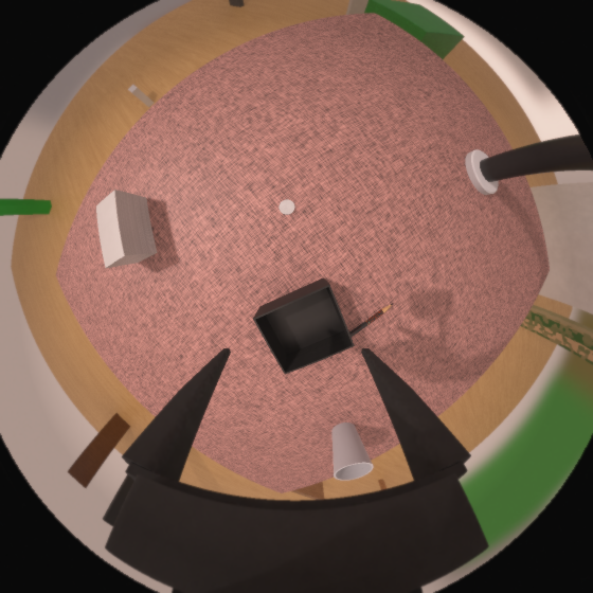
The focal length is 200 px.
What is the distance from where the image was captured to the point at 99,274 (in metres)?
0.264

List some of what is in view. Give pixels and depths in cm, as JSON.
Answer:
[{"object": "coin", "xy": [286, 207], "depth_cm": 24.8}, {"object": "pencil", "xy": [370, 321], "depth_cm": 28.0}, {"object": "bin", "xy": [304, 326], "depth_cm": 28.6}, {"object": "cup", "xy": [348, 453], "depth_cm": 25.7}, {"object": "block", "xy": [124, 229], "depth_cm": 18.8}]

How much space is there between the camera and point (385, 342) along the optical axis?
297 millimetres

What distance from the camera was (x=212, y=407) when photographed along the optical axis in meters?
0.327

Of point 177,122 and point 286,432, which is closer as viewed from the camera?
point 177,122

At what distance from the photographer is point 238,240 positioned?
10.23 inches

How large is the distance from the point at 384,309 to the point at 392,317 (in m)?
0.025

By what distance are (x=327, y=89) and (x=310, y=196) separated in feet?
0.674

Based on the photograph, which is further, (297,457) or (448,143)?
(297,457)

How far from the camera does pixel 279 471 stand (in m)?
0.386

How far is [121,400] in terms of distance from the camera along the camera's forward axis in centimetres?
149.2

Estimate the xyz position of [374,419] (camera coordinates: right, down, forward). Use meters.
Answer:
(0.158, 0.251, 0.340)

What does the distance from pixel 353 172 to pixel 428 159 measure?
0.476 feet

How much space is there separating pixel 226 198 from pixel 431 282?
33.4 centimetres

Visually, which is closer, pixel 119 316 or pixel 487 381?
pixel 119 316

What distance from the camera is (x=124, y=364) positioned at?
31.0 centimetres

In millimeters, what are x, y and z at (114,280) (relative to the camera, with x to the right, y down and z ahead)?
(-335, -30, 268)

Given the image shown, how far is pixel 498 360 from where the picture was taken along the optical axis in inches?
56.13
